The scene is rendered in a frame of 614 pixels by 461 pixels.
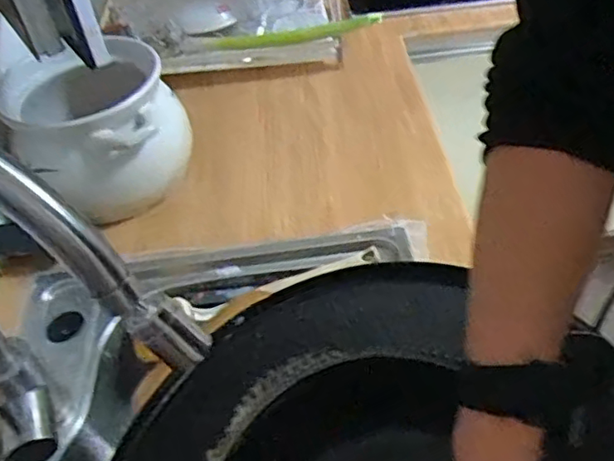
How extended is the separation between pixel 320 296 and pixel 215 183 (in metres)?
0.32

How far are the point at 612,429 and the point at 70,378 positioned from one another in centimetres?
49.7

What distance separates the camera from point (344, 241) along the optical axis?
707 mm

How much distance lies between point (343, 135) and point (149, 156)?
0.29 m

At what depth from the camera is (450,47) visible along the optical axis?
1.02m

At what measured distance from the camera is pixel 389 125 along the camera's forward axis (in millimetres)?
896

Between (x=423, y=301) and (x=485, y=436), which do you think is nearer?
(x=485, y=436)

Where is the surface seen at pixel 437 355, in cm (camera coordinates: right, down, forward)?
(10.3, 9.7, 47.8)

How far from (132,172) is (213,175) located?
12.9 centimetres

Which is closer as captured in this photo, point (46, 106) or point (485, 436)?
point (485, 436)

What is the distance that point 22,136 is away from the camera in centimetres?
68.3

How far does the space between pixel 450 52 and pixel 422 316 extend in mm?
672

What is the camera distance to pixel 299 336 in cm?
52.8

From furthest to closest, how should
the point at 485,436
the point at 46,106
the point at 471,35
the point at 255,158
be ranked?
the point at 471,35 → the point at 255,158 → the point at 46,106 → the point at 485,436

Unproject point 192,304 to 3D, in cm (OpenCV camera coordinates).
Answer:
(-12.7, 8.2, 70.4)

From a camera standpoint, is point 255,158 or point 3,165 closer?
point 3,165

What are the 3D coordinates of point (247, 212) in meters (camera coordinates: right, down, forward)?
(-0.077, -0.025, 0.805)

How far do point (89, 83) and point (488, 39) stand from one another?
0.66 metres

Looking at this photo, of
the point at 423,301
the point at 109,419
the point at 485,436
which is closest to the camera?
the point at 485,436

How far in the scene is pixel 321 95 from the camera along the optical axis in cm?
91.6

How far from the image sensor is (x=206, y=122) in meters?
0.88

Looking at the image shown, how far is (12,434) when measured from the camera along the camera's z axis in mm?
531

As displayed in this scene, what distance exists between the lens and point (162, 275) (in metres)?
0.71
